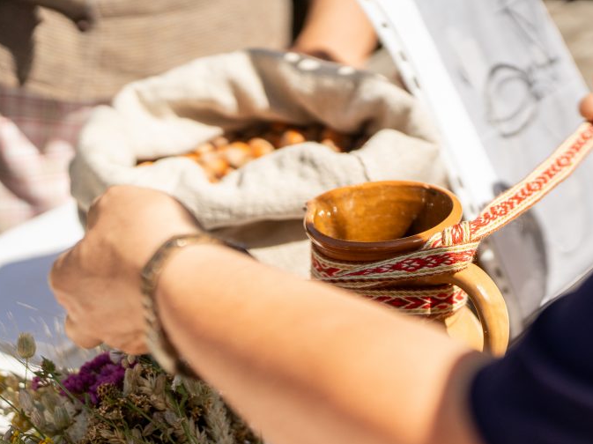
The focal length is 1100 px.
Straight-line distance, the spot at pixel (548, 274) to the silver bracelet at (150, 299): 46.0cm.
The distance between the lens and the silver bracelet is 51.2cm.
For the linen sack versus the spot at pixel (395, 254), closer to the camera is the spot at pixel (395, 254).
